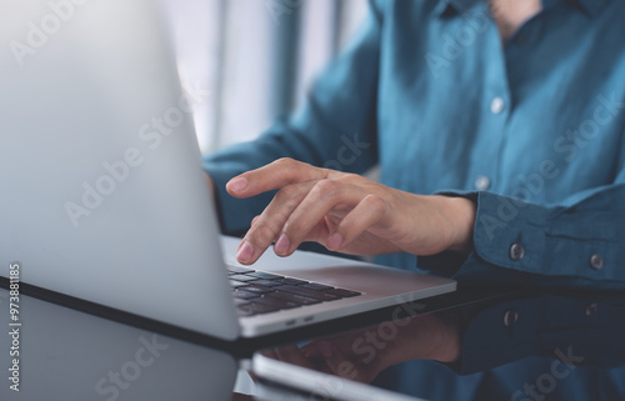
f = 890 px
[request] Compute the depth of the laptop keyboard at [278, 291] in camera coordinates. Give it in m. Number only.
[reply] 0.601
